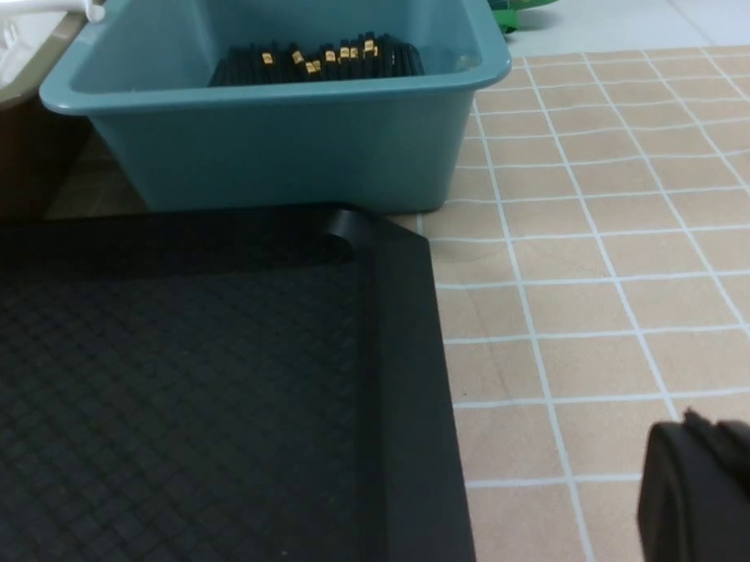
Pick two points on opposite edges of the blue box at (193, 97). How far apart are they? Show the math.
Real size ≈ 20.1 cm
Edges: (42, 97), (473, 97)
Size in the image = 473 - 42 = 431 px
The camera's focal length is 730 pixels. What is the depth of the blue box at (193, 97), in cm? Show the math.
Depth = focal length * real size / size in the image = 730 * 20.1 / 431 = 34.0 cm
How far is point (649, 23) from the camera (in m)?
0.668
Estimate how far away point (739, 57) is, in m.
0.599
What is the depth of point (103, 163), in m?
0.471
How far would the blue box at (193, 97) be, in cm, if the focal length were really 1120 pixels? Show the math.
Depth = focal length * real size / size in the image = 1120 * 20.1 / 431 = 52.2 cm
